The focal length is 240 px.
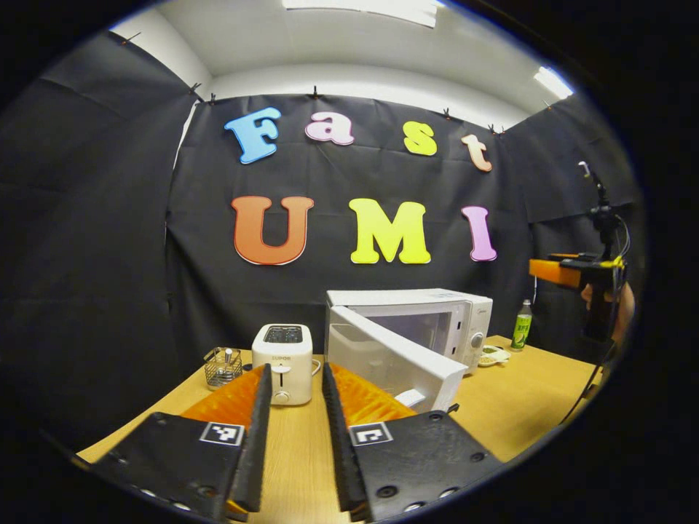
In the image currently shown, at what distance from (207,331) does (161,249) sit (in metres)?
0.373

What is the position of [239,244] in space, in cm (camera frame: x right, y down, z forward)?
(-38.1, -7.3, 74.1)

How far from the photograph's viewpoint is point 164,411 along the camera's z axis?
9.07 inches

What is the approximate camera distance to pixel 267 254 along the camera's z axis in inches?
30.27

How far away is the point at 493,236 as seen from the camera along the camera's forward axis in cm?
97.1

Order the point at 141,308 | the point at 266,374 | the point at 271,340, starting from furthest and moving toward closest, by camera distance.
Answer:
1. the point at 141,308
2. the point at 271,340
3. the point at 266,374

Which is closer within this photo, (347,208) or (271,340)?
(271,340)

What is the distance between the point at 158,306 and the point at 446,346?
85.9 cm

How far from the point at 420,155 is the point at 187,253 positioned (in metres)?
1.103

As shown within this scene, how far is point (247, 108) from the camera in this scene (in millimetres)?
777

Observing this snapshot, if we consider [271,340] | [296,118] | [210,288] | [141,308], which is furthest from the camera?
[296,118]

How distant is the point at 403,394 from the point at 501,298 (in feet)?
3.471

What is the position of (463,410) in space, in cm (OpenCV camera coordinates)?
(26.6, 34.5, 35.4)

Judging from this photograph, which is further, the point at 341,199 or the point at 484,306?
the point at 341,199

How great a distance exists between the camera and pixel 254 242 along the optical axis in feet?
2.489

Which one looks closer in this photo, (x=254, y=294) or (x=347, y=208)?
(x=254, y=294)

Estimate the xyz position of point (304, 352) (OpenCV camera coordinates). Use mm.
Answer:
(-76, 189, 390)

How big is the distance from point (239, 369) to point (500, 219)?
4.195 feet

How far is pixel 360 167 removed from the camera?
891 mm

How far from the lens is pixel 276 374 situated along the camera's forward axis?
14.31 inches

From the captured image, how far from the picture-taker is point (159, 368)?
19.53 inches

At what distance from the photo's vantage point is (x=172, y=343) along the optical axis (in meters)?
0.582

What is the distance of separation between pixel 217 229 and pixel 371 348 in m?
0.712
